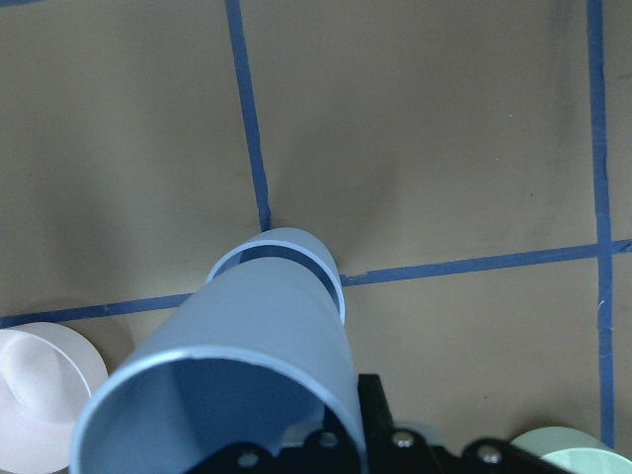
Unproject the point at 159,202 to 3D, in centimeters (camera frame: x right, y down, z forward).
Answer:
(-12.3, -2.3, 34.6)

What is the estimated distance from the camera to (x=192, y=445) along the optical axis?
162 millimetres

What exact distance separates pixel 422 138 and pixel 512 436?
0.815 feet

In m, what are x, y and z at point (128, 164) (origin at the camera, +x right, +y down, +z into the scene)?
(-0.144, -0.052, 0.341)

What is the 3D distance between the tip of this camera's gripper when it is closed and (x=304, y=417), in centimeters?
3.4

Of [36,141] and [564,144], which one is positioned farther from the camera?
[36,141]

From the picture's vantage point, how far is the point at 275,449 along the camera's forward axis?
0.173 metres

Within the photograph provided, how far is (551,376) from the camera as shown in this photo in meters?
0.354

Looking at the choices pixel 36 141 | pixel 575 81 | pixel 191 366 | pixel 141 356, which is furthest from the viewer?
pixel 36 141

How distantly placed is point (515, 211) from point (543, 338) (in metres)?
0.101

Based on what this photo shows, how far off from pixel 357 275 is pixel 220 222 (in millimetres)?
111

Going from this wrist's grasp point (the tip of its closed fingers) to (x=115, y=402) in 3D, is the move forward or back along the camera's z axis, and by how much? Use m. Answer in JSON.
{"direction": "back", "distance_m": 0.027}

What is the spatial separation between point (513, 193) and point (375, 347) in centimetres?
15.5

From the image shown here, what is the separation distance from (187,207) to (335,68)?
0.149 m

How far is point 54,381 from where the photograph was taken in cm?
37.6

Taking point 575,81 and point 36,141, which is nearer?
point 575,81

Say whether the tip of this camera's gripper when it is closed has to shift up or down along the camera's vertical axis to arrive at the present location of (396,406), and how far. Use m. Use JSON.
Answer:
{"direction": "down", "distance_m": 0.078}

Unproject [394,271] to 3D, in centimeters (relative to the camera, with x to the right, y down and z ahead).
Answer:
(5.5, 2.8, 34.5)

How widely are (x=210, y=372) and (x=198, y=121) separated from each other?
0.208m

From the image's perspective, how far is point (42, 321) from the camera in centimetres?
37.0

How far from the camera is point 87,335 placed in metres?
0.369

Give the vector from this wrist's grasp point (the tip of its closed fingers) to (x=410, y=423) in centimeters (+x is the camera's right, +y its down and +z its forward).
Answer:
(6.0, 9.2, 20.7)

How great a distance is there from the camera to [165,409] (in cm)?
16.0

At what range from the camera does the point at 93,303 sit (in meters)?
0.364

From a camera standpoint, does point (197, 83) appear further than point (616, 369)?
No

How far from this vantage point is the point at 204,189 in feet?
1.121

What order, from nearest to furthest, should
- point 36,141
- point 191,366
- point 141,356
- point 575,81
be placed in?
point 141,356 < point 191,366 < point 575,81 < point 36,141
